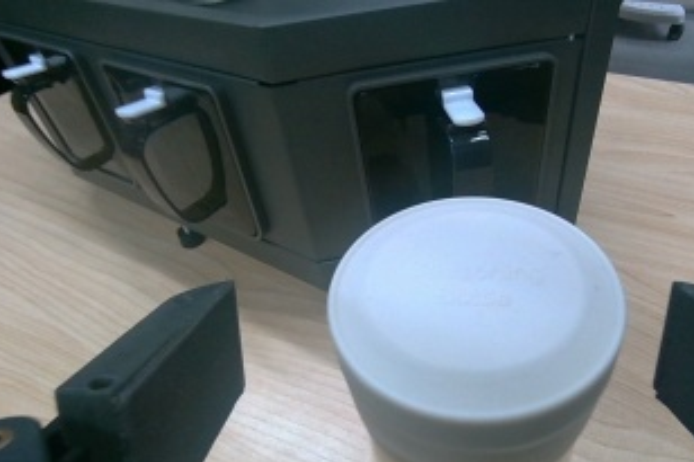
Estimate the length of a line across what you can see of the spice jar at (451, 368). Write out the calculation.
True span ~ 5.2 cm
Edge pixels: (343, 368), (611, 368)
Span in the image = 611 - 343 = 268 px
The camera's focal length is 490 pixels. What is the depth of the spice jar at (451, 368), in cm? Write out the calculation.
Distance = focal length * true span / span in the image = 490 * 5.2 / 268 = 9.5 cm
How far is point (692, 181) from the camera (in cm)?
35.6
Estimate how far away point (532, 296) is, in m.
0.104
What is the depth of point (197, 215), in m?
0.274
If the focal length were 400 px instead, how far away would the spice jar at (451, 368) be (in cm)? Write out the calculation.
Distance = focal length * true span / span in the image = 400 * 5.2 / 268 = 7.8 cm
